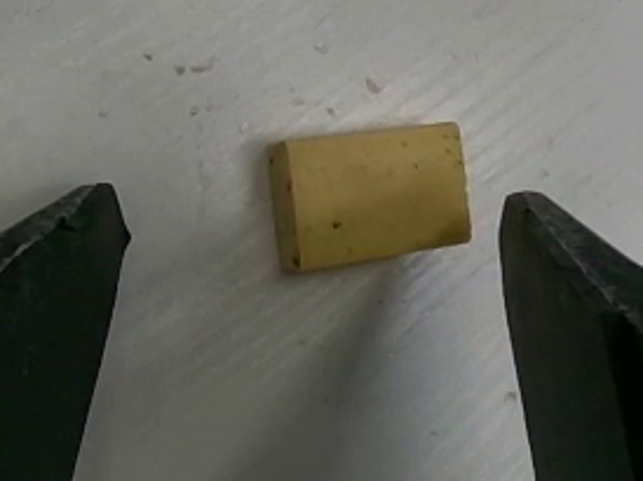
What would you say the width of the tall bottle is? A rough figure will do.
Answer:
I can't answer that: there isn't a tall bottle in the photo.
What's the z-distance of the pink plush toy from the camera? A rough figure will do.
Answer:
I can't answer that: there isn't a pink plush toy in the photo.
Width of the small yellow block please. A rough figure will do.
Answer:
~1 inch
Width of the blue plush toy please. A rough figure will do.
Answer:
I don't see the blue plush toy anywhere in the frame.
